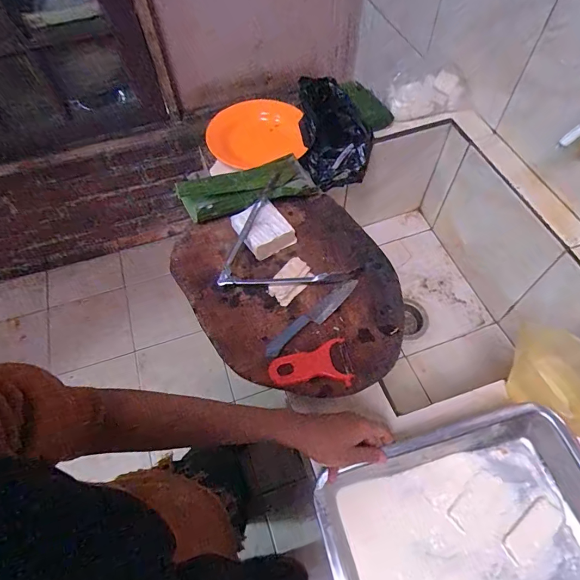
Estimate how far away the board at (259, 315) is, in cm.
61.0
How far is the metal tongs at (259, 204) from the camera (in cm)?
63.5
